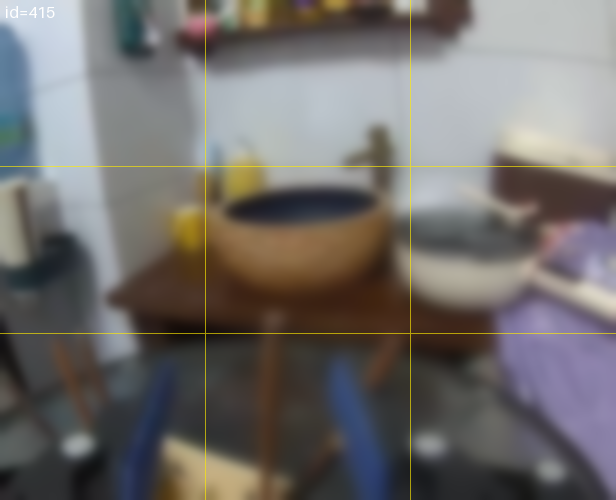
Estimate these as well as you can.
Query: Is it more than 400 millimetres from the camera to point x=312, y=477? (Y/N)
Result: N.
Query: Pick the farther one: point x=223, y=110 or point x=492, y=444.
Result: Point x=223, y=110.
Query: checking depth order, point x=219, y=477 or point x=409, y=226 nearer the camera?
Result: Point x=219, y=477.
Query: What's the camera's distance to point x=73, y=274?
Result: 960 millimetres.
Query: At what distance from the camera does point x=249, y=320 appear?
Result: 766 millimetres.
